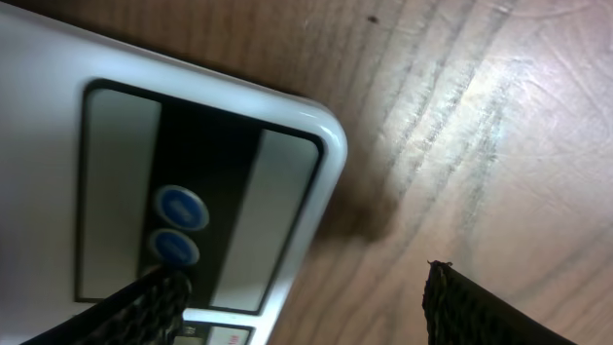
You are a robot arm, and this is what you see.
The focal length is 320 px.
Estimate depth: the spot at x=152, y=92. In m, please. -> Looks like 0.067 metres.
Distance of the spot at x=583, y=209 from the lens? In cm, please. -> I'd estimate 11.4 centimetres.
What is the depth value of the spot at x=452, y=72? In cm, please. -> About 8.9 centimetres from the camera.
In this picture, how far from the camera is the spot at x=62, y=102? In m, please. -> Estimated at 0.065 metres.
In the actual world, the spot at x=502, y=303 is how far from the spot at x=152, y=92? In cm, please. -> Estimated: 9.1 centimetres.
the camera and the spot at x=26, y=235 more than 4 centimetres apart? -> Yes
